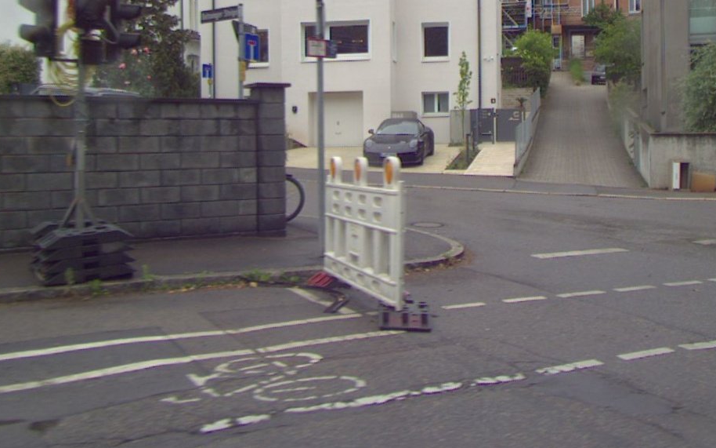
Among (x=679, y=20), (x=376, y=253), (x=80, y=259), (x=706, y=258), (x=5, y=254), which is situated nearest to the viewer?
(x=376, y=253)

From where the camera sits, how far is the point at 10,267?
766 centimetres

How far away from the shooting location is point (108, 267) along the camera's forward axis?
24.8ft

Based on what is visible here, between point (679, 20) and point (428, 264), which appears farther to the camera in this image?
point (679, 20)

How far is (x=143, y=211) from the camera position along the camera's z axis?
960 centimetres

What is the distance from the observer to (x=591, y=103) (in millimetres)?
40899

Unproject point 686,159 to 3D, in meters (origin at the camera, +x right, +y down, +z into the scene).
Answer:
(8.81, -1.65, 20.28)

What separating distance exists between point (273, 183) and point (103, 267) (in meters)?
3.17

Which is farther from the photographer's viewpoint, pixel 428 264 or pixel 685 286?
pixel 428 264

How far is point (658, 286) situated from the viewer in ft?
25.1

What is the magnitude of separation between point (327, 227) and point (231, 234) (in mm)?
2175

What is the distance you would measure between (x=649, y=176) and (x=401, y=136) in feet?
23.9

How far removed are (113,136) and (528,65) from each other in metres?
35.8

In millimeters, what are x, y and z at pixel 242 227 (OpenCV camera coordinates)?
(-1503, 40, 10195)

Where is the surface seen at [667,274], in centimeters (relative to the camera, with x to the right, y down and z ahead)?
(337, 52, 836)

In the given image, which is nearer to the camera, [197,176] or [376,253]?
[376,253]

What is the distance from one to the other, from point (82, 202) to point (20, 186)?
1464mm

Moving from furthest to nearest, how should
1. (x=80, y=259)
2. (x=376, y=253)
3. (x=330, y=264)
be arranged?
(x=330, y=264), (x=80, y=259), (x=376, y=253)

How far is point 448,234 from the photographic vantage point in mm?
10536

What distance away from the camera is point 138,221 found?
9.63m

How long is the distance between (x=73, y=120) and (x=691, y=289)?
20.7ft

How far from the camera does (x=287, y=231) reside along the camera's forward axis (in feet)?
37.9

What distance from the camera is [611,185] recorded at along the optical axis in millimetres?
18668
